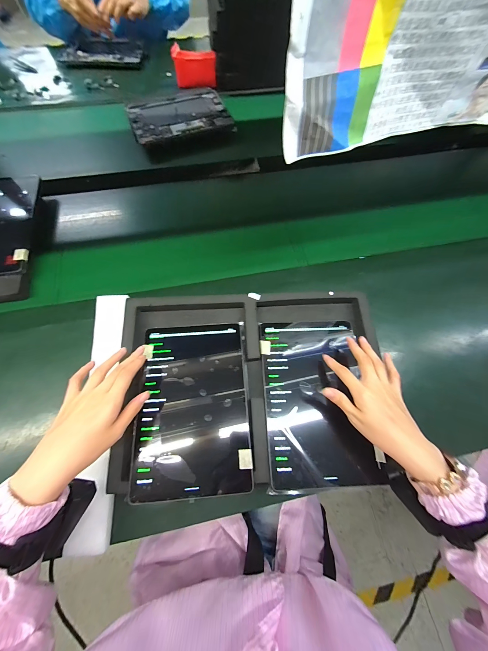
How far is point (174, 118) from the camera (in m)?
0.660
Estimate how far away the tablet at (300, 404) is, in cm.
38.0
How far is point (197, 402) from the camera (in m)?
0.368
